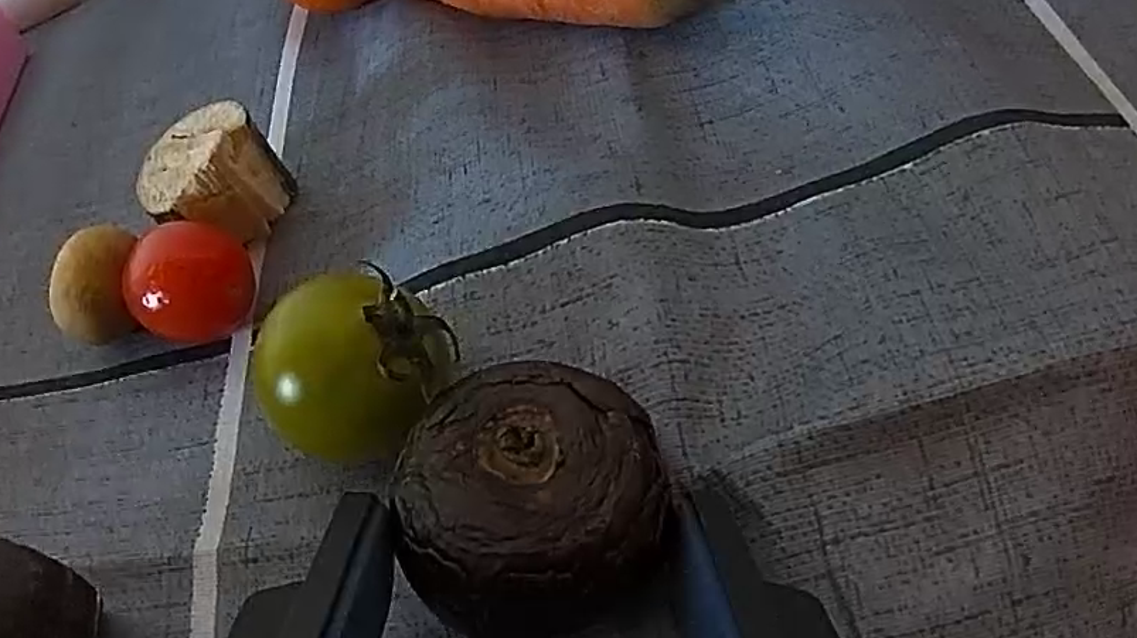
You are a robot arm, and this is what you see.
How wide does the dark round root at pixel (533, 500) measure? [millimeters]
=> About 38 millimetres.
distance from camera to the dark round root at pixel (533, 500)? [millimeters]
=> About 112 millimetres.
